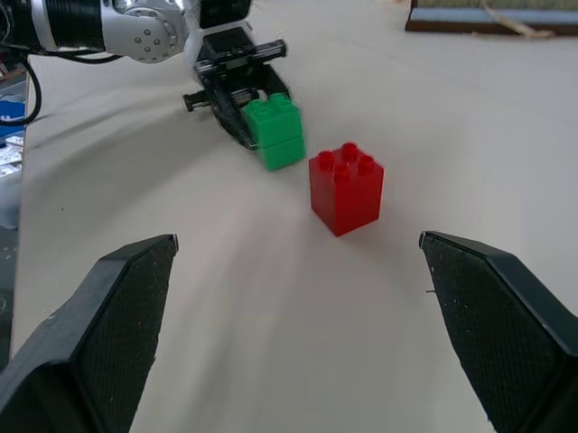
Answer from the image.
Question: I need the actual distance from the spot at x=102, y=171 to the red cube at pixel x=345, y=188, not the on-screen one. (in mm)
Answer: 208 millimetres

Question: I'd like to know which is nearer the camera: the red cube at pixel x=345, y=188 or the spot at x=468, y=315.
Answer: the spot at x=468, y=315

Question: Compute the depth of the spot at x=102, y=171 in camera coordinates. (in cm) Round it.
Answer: 29 centimetres

